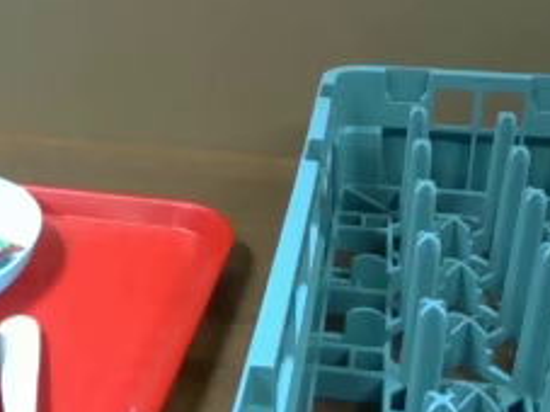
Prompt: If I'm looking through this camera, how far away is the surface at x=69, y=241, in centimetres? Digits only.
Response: 51.0

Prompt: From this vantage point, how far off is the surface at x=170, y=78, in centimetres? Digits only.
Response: 63.6

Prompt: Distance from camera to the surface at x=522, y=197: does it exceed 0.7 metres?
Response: No

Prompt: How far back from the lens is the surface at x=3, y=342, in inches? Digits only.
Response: 15.8

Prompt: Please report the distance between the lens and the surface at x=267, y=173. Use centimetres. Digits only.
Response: 61.5

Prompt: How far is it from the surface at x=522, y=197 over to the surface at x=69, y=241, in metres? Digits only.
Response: 0.283

